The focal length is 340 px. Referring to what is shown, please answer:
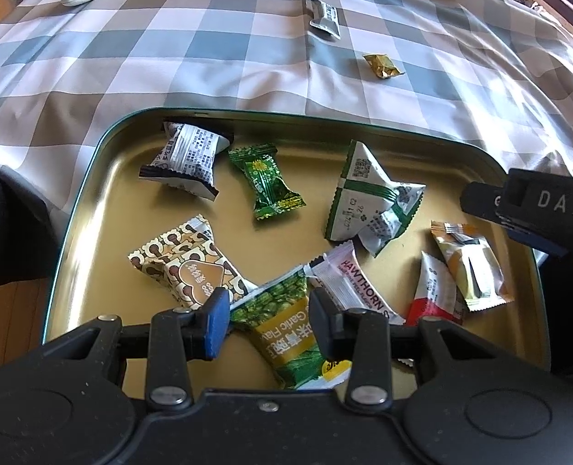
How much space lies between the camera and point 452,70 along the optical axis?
1.253 feet

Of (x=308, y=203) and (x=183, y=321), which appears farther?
(x=308, y=203)

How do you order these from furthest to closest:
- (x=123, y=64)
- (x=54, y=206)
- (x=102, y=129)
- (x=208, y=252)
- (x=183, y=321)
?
(x=123, y=64) > (x=102, y=129) > (x=54, y=206) > (x=208, y=252) > (x=183, y=321)

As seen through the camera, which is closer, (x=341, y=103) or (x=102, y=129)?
(x=102, y=129)

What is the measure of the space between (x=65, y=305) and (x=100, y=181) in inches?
3.38

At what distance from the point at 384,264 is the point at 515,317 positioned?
0.116 metres

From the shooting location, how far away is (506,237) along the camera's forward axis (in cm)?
23.3

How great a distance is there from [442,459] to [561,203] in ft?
0.288

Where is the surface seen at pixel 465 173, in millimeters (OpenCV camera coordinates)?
(153, -49, 259)

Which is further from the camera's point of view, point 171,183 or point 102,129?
point 102,129

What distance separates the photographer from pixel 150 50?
12.01 inches

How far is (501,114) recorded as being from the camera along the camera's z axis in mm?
357

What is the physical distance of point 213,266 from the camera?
0.187 metres

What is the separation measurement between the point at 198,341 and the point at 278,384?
0.095 metres

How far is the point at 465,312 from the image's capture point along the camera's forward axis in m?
0.206

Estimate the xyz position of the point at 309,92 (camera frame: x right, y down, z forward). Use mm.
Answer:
(21, -125, 286)

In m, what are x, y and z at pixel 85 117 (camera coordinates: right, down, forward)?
(-0.177, -0.101, 0.251)

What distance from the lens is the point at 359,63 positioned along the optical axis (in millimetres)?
344

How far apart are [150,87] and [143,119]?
0.090 m

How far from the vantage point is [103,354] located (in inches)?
2.81

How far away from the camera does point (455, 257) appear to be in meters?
0.211

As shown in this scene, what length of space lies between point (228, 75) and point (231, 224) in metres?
0.166

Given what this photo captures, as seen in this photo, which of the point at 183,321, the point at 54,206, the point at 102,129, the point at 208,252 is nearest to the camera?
the point at 183,321
